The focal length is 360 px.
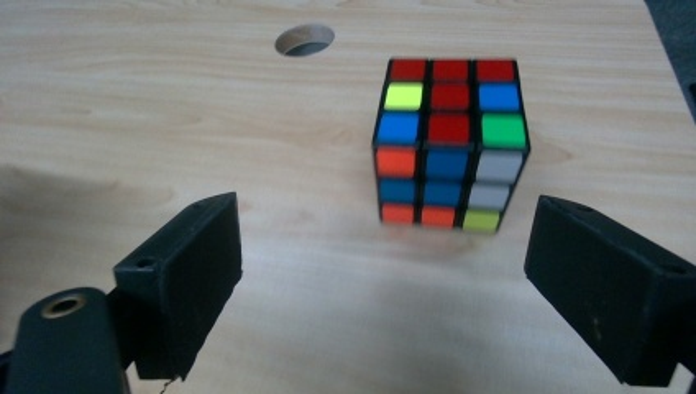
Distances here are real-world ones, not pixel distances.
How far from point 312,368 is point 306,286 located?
0.115 ft

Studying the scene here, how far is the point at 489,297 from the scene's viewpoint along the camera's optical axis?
14.9cm

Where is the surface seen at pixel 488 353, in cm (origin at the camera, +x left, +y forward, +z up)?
(-5.4, 13.7, -6.1)

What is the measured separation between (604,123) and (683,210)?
6.0 cm

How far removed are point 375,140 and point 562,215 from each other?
0.233 ft

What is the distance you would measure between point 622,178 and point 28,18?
0.568m

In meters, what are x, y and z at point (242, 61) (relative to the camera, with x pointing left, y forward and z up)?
(0.084, 0.285, 0.108)

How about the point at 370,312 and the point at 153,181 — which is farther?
the point at 153,181

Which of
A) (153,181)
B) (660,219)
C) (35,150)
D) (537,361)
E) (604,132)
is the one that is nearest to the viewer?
(537,361)

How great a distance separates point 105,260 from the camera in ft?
0.609

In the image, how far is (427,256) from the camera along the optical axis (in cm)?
16.4

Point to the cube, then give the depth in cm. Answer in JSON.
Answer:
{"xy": [447, 143], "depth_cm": 13.0}

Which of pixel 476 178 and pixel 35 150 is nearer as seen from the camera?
pixel 476 178

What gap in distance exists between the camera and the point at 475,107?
13.9 cm

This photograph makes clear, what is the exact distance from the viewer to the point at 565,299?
84 millimetres

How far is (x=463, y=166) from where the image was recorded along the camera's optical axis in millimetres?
136

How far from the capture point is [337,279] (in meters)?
0.163

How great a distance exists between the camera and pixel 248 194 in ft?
0.656
